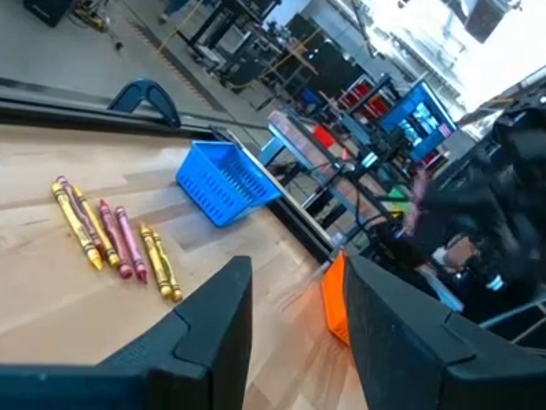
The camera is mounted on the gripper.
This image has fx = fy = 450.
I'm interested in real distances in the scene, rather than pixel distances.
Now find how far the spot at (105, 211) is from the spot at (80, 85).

They're about 103 inches apart.

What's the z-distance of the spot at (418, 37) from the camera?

Depth: 165 inches.

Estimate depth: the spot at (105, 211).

I'd estimate 16 inches.

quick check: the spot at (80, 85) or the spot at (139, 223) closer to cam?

The spot at (139, 223) is in front.

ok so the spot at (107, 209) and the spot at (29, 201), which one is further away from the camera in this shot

The spot at (107, 209) is the more distant one.

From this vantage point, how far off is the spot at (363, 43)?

Its depth is about 170 inches.

